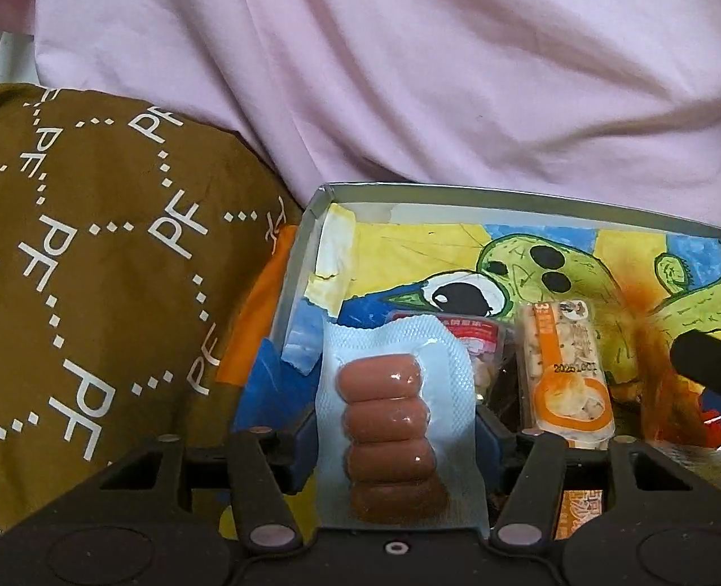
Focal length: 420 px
[request] How much distance separates the camera from the surface at (247, 333) in cm?
[reply] Maybe 21.9 cm.
[request] camera to the surface at (648, 272) distance pls
I need it in cm.
[reply] It's 26.1 cm away.
[request] how far the surface at (671, 147) from the surface at (602, 291)
I need it in cm.
[reply] approx 14.7 cm
